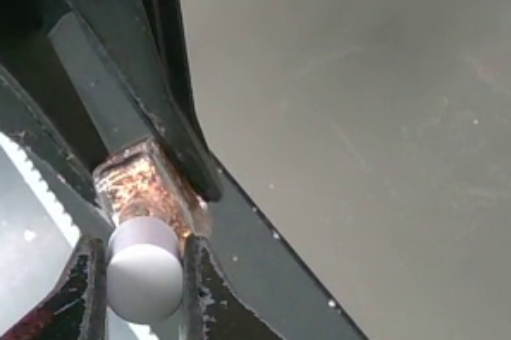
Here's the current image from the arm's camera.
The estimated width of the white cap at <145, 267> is 1.4 centimetres.
